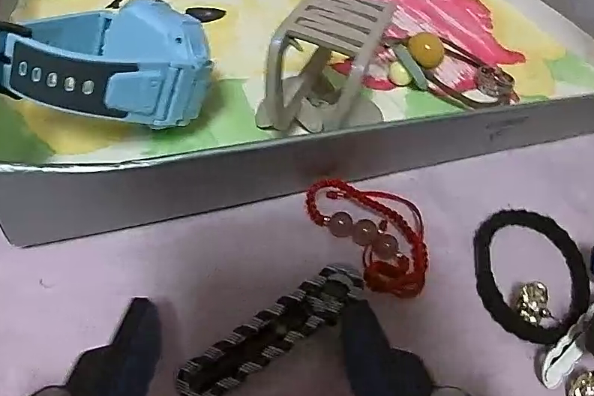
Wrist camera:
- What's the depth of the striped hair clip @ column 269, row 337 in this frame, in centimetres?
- 12.1 cm
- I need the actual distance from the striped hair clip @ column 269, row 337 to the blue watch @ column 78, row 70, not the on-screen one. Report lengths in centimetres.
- 9.5 cm
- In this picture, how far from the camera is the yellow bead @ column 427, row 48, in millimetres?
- 190 mm
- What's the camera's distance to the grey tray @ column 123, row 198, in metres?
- 0.129 m
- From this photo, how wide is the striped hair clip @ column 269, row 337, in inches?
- 0.5 in
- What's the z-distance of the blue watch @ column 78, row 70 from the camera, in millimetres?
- 128 mm
